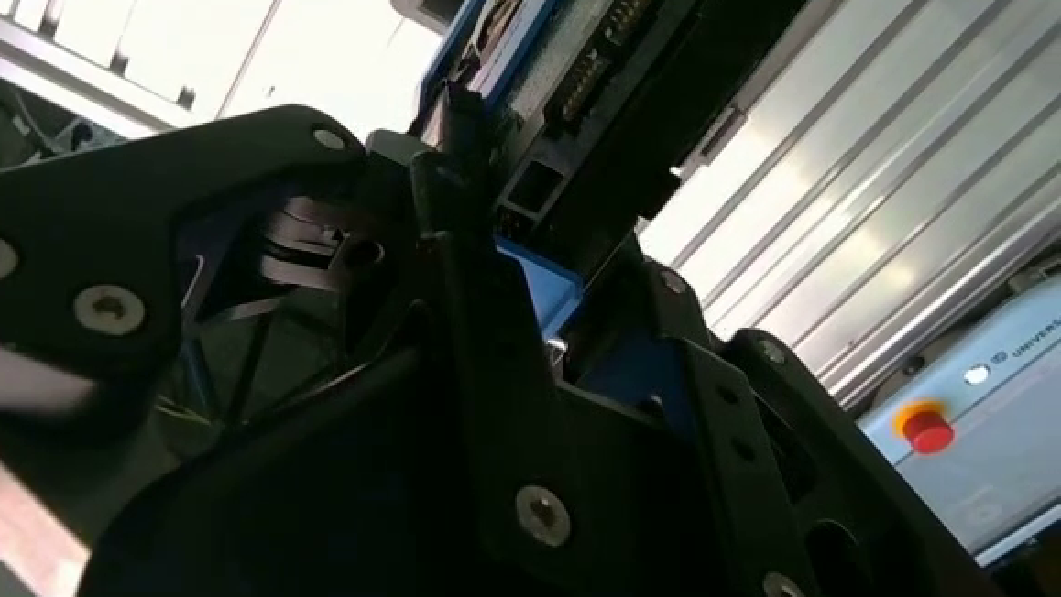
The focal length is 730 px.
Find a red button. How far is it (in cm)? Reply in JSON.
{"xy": [928, 431], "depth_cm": 48.5}
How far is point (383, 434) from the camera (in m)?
0.077
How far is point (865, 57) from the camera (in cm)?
41.1
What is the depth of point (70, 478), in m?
0.065
